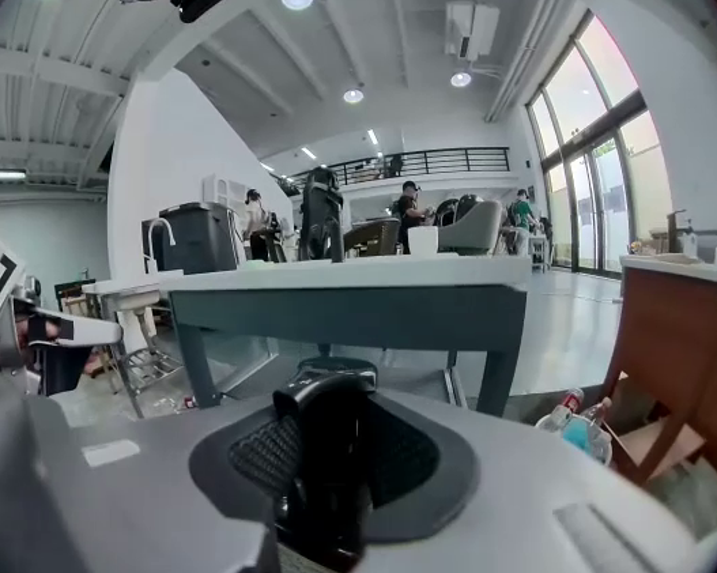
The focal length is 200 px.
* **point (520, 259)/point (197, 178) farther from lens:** Point (197, 178)
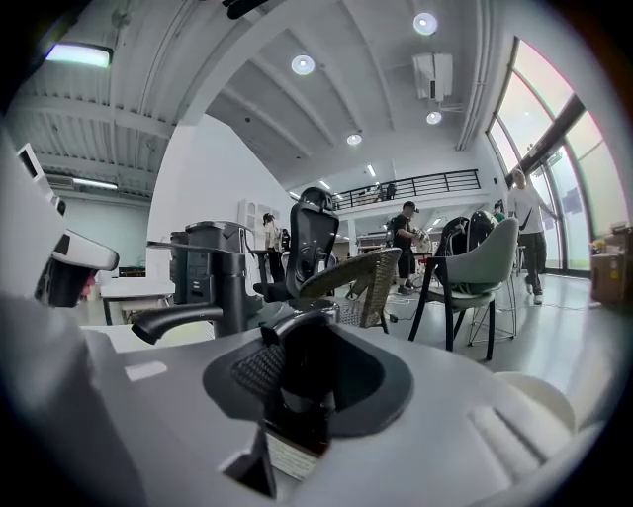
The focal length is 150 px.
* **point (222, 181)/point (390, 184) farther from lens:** Point (390, 184)
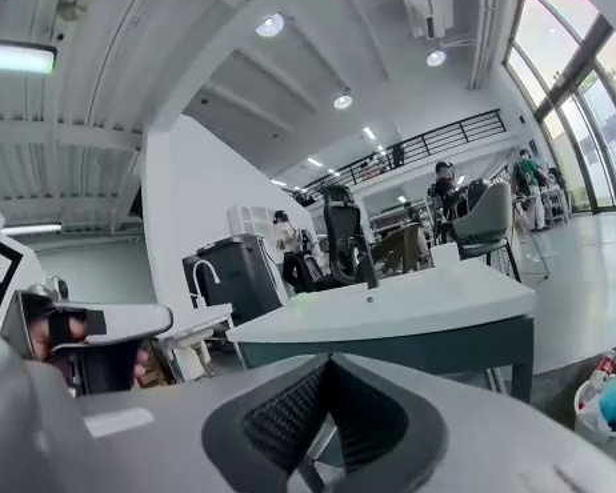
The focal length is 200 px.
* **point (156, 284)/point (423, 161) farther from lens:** Point (423, 161)
